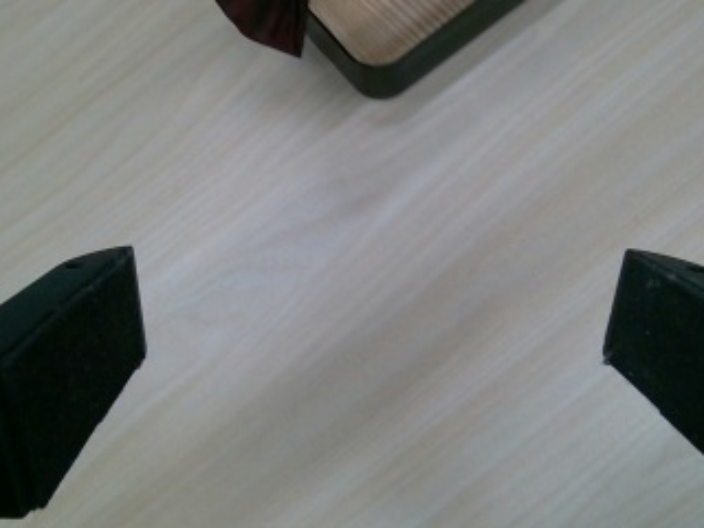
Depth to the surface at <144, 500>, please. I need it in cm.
22.9

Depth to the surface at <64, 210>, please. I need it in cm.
27.2

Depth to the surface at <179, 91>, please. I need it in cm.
27.9

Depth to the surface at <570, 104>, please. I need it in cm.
24.4

